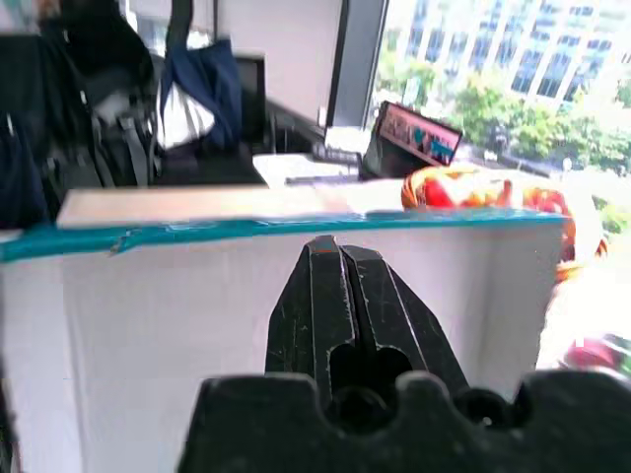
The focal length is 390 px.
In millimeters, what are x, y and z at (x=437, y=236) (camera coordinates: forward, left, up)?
(227, -74, 0)

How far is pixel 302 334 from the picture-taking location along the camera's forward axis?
0.217 feet

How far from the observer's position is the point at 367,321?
0.07 metres

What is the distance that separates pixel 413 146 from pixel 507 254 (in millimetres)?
741

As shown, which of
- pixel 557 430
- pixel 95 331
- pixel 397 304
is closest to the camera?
pixel 557 430

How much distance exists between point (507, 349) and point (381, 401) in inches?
9.81

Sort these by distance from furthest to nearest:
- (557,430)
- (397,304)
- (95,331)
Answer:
(95,331), (397,304), (557,430)

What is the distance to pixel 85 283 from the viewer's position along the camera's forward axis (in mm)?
181

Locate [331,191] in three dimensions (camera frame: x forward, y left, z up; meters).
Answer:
(0.770, -0.043, 0.087)

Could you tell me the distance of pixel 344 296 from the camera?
7.3 centimetres

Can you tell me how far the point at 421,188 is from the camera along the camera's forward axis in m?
0.56

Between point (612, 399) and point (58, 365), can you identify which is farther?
point (58, 365)

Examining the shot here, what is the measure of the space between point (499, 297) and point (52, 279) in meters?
0.26

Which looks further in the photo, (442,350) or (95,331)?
(95,331)

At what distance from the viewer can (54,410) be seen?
0.651ft

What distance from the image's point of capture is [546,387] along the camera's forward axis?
0.184 feet

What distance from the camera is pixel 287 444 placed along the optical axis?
0.05 metres

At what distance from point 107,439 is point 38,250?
0.12 m

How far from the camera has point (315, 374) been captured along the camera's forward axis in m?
0.06

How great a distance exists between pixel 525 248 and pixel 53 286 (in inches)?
10.33

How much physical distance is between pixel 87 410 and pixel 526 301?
0.27 metres

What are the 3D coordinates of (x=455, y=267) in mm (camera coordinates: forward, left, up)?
(246, -92, -20)

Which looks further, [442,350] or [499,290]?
[499,290]
